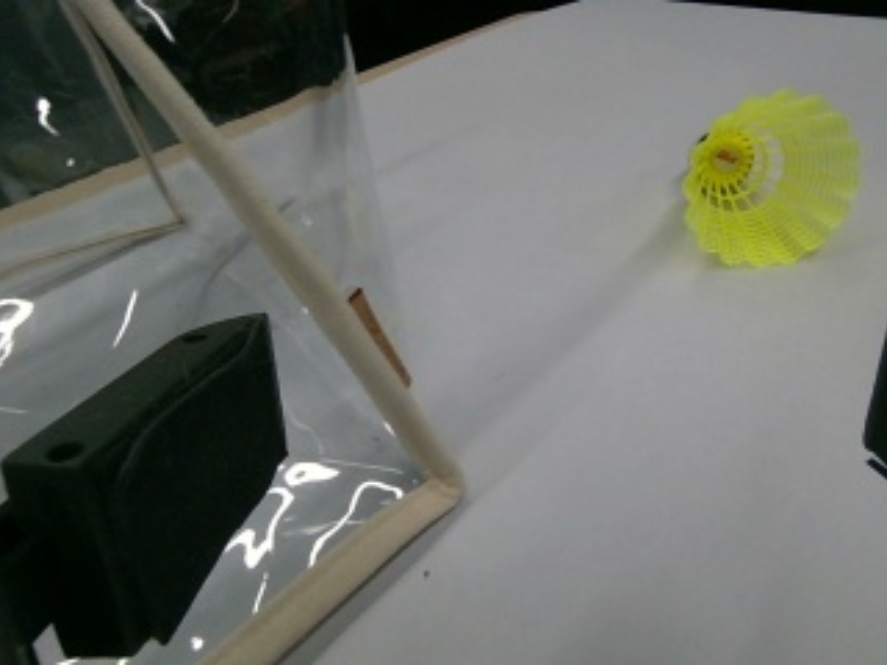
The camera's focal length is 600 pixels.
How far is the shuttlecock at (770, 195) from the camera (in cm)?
22.3
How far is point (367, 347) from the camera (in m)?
0.146
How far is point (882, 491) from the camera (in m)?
0.156
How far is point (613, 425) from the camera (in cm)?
18.0
